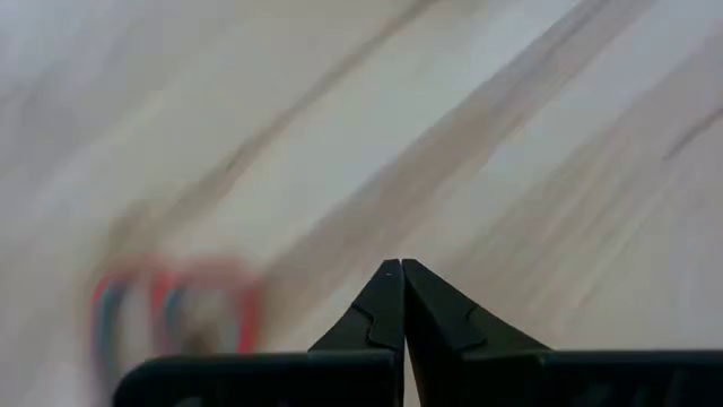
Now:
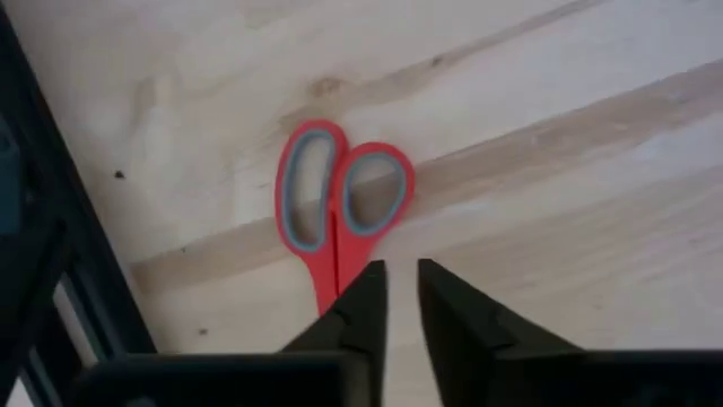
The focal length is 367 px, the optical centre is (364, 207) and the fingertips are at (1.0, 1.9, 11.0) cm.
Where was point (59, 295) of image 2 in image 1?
out of view
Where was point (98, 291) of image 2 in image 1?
out of view
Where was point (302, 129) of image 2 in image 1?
[114, 268]
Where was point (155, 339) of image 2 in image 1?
out of view
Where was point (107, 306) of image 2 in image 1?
out of view
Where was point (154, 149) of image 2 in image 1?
out of view
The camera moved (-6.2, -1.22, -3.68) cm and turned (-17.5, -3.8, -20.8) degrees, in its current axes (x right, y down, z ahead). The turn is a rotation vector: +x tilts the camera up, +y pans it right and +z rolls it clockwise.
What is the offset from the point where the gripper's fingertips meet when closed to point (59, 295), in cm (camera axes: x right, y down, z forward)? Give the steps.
In image 1: out of view, so can't triangulate
Estimated depth: about 20.4 cm
Right of the camera: about -17.2 cm
Down from the camera: about 5.0 cm
Offset = (right, down, depth) - fingertips = (-17.2, 5.0, 20.4) - (1.0, 1.9, 11.0) = (-18.2, 3.1, 9.4) cm
Is that point where the fingertips would close? no
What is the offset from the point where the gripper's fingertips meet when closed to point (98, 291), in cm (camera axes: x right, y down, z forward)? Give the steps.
In image 1: out of view, so can't triangulate
Estimated depth: about 20.6 cm
Right of the camera: about -15.1 cm
Down from the camera: about 4.7 cm
Offset = (right, down, depth) - fingertips = (-15.1, 4.7, 20.6) - (1.0, 1.9, 11.0) = (-16.1, 2.8, 9.6) cm
Is that point where the fingertips would close? no
